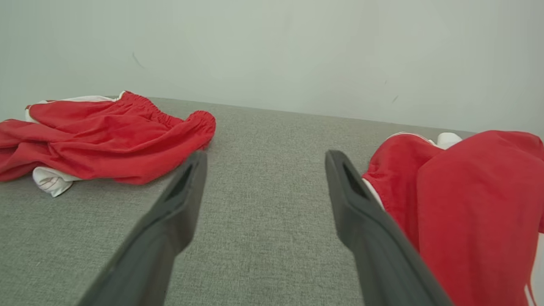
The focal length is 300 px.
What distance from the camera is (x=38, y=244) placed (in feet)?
0.704

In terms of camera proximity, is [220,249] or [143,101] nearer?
[220,249]

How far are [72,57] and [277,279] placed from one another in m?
0.637

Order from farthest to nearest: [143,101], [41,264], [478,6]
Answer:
[478,6] > [143,101] > [41,264]

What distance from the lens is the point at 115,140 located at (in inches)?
10.86

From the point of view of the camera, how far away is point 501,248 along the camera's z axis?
0.215m

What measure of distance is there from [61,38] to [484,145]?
73.9 cm

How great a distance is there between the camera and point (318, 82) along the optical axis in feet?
2.052

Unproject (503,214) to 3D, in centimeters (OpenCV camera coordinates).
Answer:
(18.3, 4.9, 24.2)

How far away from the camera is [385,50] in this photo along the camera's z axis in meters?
0.597

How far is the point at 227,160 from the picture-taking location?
0.320 meters

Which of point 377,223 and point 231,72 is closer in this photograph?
point 377,223

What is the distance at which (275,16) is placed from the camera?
56.3 centimetres

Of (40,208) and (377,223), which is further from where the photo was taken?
(40,208)

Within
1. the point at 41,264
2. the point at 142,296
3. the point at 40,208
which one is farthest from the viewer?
the point at 40,208

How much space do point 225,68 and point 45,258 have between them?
47.7 cm

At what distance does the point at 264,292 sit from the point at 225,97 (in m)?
0.490

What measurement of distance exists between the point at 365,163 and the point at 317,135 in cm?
8.0

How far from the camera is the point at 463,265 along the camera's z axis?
0.707 feet

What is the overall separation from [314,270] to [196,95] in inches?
19.70

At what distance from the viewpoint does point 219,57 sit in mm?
598

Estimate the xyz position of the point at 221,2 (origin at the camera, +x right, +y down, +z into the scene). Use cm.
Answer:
(-9.8, -28.9, 55.0)

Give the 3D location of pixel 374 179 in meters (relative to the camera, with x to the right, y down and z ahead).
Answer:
(0.097, 0.025, 0.292)
